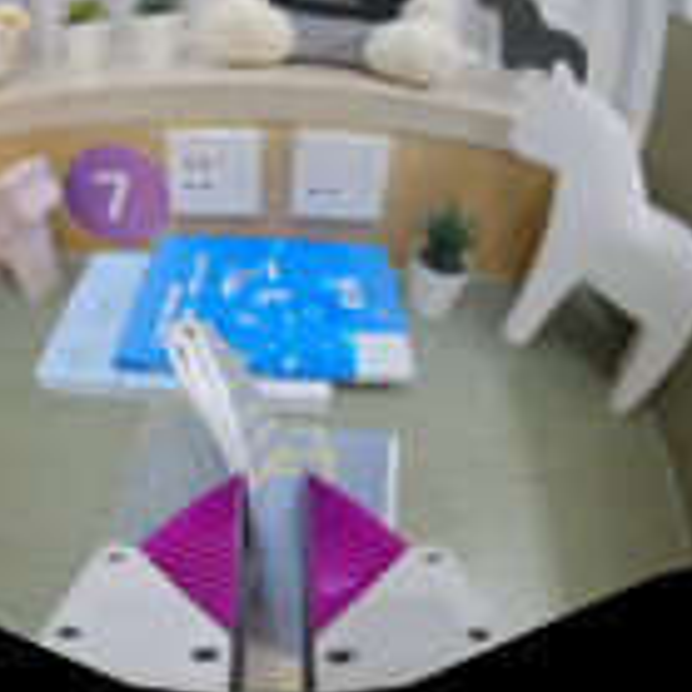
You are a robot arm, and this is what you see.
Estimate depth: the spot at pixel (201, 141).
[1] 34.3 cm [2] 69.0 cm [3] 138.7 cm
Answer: [1]
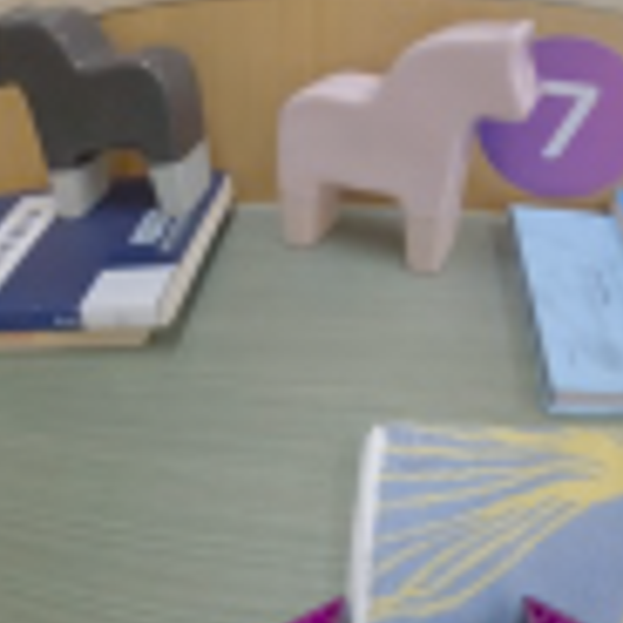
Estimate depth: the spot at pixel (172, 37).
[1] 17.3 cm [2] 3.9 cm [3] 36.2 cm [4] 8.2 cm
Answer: [3]
